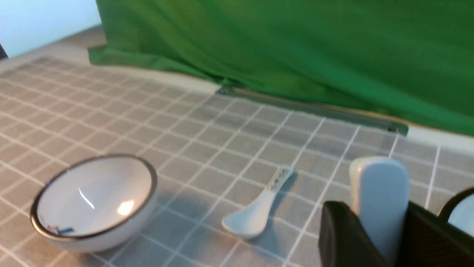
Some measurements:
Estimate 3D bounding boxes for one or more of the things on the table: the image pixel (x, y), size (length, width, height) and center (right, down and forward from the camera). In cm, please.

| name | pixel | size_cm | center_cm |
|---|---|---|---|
| white bowl | [98, 204] | [10.9, 10.8, 5.2] | [-12.9, 7.6, 33.3] |

